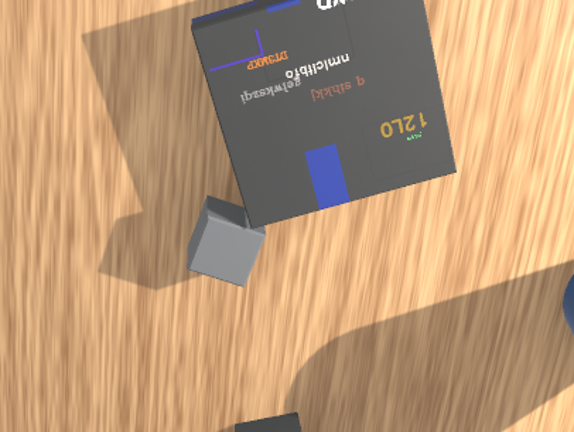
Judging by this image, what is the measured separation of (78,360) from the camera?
0.445m

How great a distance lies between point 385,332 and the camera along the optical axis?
45.7cm

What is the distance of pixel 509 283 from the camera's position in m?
0.453

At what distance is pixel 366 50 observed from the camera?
36.3cm

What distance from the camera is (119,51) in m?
0.385

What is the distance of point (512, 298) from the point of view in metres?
0.456

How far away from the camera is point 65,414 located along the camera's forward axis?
1.502ft

